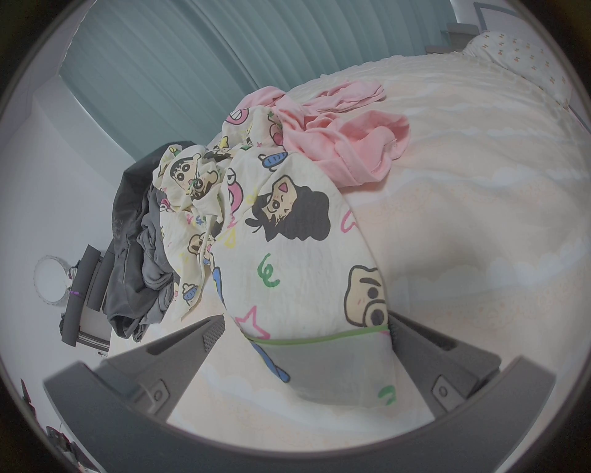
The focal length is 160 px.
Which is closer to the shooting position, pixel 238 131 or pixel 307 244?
pixel 307 244

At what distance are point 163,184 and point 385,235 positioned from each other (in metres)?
0.246

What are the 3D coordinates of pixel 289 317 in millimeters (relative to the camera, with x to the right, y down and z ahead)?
(-3, 44, 81)

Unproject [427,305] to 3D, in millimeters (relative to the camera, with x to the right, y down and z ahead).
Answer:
(72, 37, 67)

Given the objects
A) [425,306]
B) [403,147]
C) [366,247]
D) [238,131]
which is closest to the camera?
[425,306]

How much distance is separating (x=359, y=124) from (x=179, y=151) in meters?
0.233

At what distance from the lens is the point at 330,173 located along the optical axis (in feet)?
0.380

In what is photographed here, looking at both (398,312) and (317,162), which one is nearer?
(398,312)

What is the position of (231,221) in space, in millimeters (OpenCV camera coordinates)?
(-58, -14, 138)

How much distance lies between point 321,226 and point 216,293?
4.64 inches

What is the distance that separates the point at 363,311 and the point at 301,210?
0.239 feet

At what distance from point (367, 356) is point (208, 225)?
17.4cm

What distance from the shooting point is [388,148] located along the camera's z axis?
12.1 centimetres

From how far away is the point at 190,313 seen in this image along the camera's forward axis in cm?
14.3

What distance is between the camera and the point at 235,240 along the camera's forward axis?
0.121 meters

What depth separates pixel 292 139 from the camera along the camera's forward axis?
12.3 centimetres

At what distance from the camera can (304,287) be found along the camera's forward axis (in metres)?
0.091

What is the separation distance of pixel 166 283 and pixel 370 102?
0.424 m

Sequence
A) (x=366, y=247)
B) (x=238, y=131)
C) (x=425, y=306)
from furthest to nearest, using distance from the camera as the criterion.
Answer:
(x=238, y=131) > (x=366, y=247) > (x=425, y=306)

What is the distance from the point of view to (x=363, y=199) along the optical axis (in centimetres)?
12.0

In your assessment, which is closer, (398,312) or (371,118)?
(398,312)

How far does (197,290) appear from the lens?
0.486 feet

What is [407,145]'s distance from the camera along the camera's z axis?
0.125 metres
